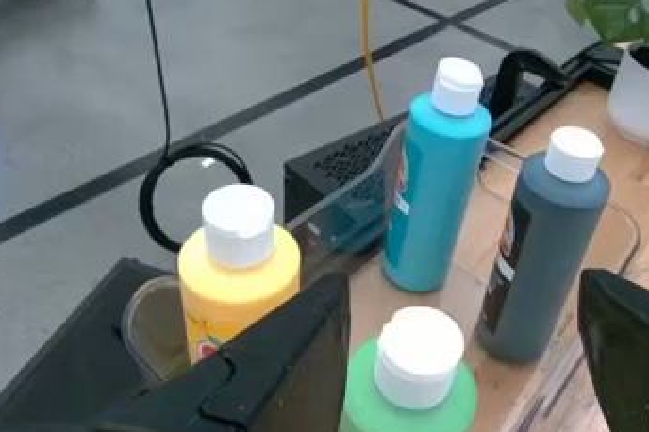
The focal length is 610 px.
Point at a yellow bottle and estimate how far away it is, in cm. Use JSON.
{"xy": [240, 259], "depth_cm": 23.3}
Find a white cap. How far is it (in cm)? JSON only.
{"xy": [421, 344], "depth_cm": 19.5}
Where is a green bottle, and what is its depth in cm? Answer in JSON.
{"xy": [412, 387], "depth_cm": 19.3}
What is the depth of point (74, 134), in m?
1.901
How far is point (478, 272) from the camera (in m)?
0.460
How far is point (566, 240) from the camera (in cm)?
33.0
